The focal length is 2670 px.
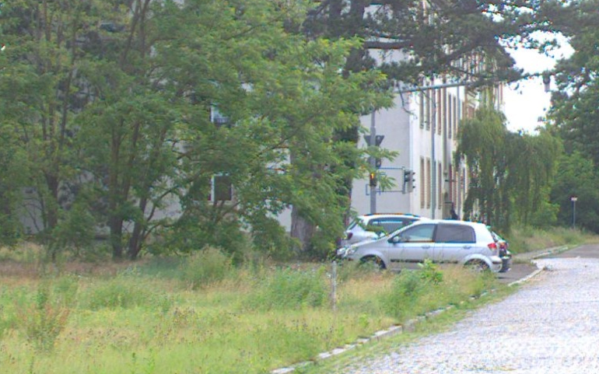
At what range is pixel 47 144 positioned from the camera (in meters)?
58.7

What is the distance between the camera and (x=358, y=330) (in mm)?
31606

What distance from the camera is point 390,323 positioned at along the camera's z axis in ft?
113

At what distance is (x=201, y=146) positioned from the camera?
62.7 m

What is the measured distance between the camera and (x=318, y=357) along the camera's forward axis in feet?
91.5

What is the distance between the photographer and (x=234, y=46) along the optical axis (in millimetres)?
59735

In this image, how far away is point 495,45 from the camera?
79.9m
